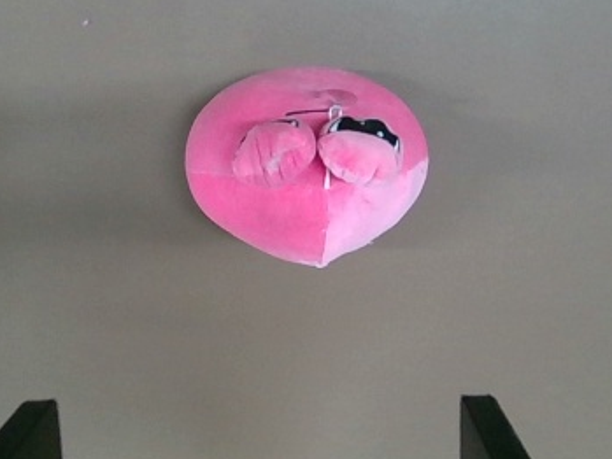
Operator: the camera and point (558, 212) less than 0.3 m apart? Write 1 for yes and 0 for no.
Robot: 0
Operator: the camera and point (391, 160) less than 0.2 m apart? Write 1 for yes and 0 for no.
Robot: 0
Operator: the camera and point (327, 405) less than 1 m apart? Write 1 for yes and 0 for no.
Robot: 1
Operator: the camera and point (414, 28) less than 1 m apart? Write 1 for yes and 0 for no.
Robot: 1
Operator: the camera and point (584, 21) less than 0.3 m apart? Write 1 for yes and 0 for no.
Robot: 0
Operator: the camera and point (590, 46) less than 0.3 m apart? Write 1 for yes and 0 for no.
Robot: 0
